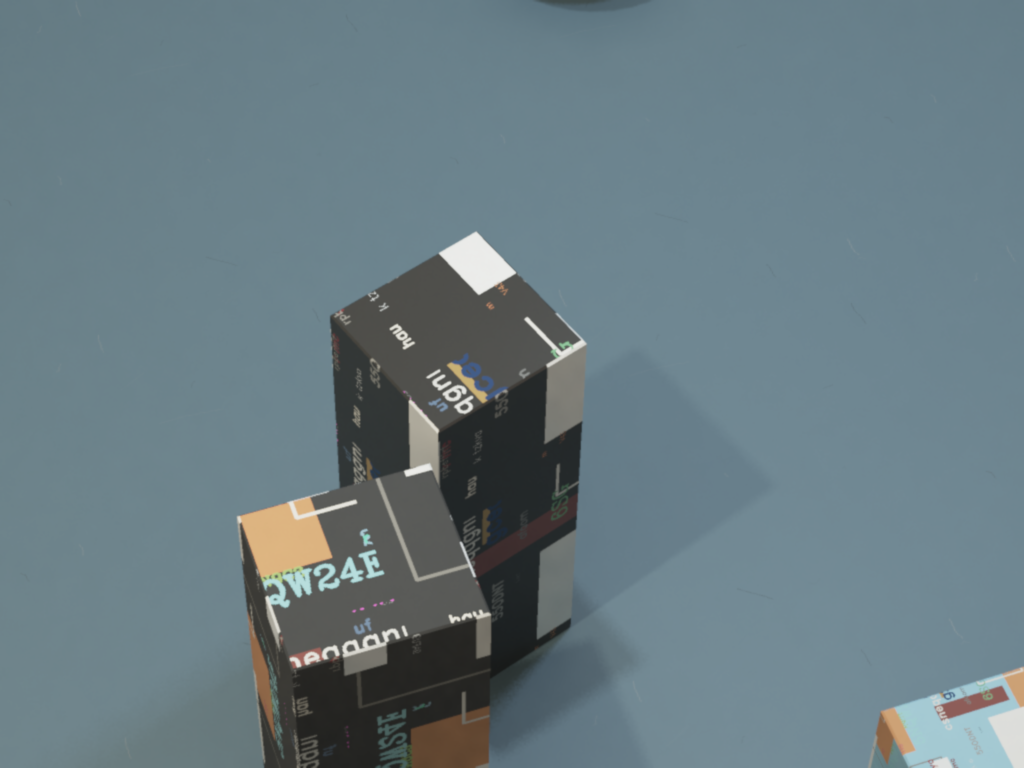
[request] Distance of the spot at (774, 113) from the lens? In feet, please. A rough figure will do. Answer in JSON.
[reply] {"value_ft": 5}
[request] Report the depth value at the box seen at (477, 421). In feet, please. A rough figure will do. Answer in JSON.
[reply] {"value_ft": 4}
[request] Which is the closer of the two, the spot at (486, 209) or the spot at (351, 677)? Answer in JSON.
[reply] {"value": "spot at (351, 677)"}
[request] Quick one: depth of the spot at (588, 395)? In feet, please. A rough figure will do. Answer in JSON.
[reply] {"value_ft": 4}
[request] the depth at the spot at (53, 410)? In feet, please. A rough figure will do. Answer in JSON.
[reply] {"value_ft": 4}
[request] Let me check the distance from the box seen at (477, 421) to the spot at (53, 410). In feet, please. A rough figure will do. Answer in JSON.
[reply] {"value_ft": 1}
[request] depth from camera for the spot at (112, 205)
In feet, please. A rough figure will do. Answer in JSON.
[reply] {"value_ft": 5}
